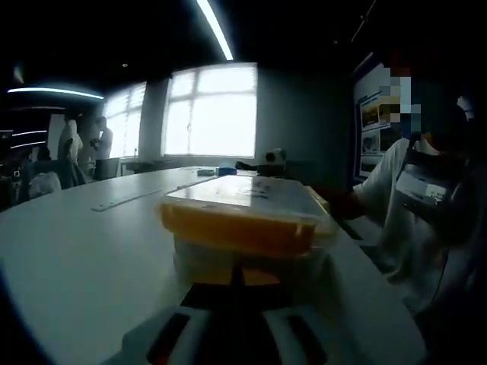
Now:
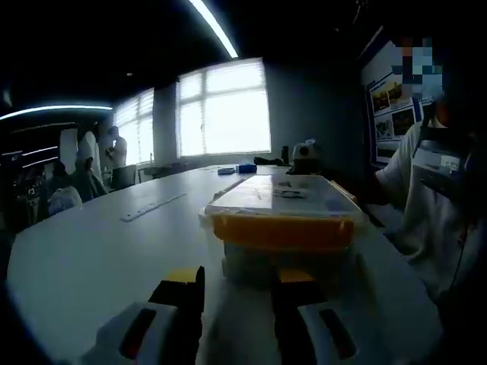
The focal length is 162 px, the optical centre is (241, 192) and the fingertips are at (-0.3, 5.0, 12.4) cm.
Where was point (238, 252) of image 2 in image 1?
[188, 246]
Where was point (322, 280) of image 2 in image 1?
[288, 285]
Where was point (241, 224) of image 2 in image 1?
[186, 215]
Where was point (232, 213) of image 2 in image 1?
[182, 204]
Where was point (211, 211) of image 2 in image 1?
[164, 201]
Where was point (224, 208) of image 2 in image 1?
[176, 199]
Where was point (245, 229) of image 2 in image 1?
[190, 221]
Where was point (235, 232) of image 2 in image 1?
[181, 223]
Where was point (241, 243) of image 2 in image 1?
[189, 237]
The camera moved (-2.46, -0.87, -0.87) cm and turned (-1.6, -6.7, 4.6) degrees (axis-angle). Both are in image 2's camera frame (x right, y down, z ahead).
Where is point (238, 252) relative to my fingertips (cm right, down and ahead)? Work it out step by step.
Match in image 1: (188, 246)
Lens distortion: too large to triangulate
Depth ≈ 15.9 cm
Right of the camera ≈ -0.3 cm
Down from the camera ≈ 6.1 cm
Offset = (right, down, depth) - fingertips = (-0.3, 6.1, 15.9) - (-0.3, 5.0, 12.4) = (0.0, 1.1, 3.5) cm
Would the fingertips close on that exact spot? no
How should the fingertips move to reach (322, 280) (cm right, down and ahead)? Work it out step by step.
Match in image 1: (288, 285)
Lens distortion: too large to triangulate
Depth ≈ 15.2 cm
Right of the camera ≈ 9.5 cm
Down from the camera ≈ 10.2 cm
Offset = (right, down, depth) - fingertips = (9.5, 10.2, 15.2) - (-0.3, 5.0, 12.4) = (9.8, 5.2, 2.8) cm
Would the fingertips close on that exact spot? no
